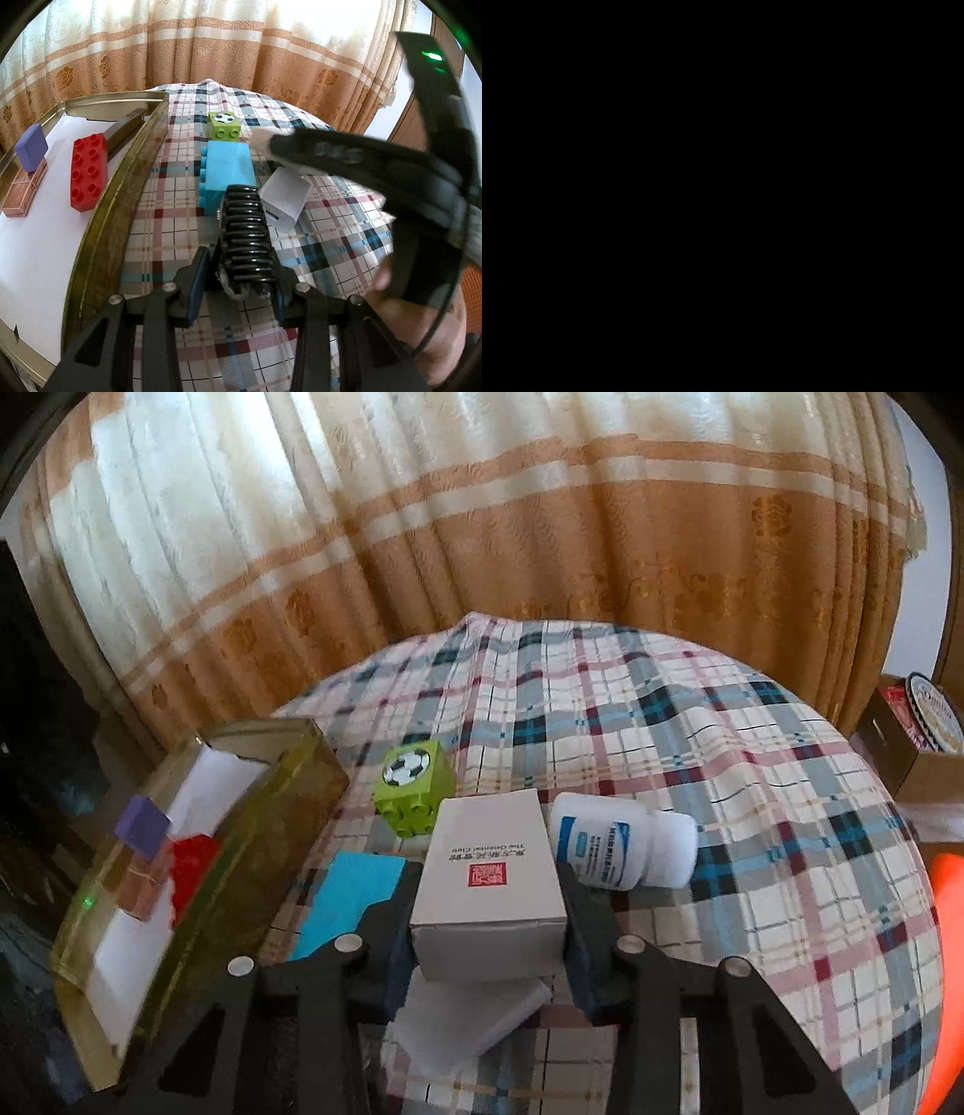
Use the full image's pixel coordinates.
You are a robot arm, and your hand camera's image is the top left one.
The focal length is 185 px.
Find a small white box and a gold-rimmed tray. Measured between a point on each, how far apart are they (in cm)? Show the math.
Small white box: pixel (284, 198), depth ≈ 14.5 cm
Gold-rimmed tray: pixel (105, 217), depth ≈ 8.3 cm
Difference in the image plane ≈ 11.1 cm
Depth difference = 14.5 - 8.3 = 6.2 cm
Straight-line distance = √(difference in the image plane² + depth difference²) = √(11.1² + 6.2²) = 12.7 cm
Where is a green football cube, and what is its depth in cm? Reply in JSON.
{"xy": [224, 126], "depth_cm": 18.6}
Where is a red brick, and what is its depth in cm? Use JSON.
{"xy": [89, 171], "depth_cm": 10.9}
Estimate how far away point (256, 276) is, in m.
0.082
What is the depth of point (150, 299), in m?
0.065
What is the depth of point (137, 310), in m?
0.062
